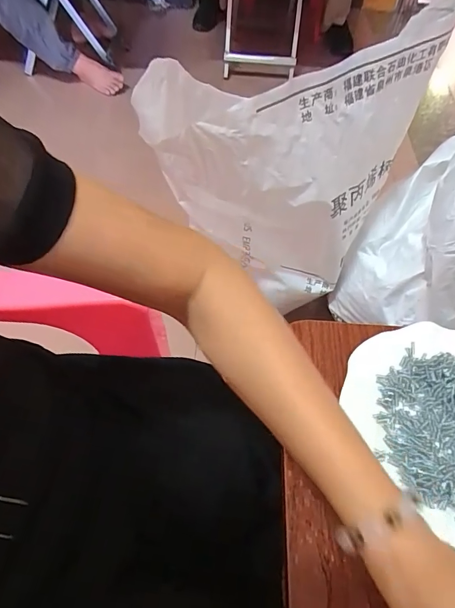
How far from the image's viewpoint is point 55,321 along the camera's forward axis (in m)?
0.456

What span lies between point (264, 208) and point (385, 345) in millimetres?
363

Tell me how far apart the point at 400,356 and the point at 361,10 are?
7.735 ft

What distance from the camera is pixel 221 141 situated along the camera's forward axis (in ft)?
1.718

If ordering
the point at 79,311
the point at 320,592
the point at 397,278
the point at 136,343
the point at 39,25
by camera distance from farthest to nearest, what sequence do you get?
the point at 39,25, the point at 397,278, the point at 136,343, the point at 79,311, the point at 320,592

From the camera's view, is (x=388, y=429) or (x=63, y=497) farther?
(x=63, y=497)

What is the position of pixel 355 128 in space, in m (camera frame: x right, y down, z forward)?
(0.183, -0.250, 0.583)

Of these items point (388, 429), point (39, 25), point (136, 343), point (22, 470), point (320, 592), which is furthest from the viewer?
point (39, 25)

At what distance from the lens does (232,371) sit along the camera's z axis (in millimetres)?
285

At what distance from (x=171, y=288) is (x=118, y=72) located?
148.2cm

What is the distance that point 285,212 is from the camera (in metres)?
0.658

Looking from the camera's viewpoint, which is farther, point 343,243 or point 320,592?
point 343,243

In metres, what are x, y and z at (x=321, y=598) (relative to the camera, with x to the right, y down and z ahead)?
(0.063, 0.198, 0.264)

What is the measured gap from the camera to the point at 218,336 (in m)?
0.286

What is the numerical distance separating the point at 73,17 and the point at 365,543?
1737 mm

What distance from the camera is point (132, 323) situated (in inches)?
17.86

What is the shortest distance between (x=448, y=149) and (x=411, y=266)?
0.217m

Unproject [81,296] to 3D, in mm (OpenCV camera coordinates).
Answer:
(-152, -6, 421)

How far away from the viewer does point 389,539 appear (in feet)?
0.652

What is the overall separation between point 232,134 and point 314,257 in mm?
318

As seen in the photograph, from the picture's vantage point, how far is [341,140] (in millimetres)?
581

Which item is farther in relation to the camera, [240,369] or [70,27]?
[70,27]

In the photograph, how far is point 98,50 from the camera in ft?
4.899
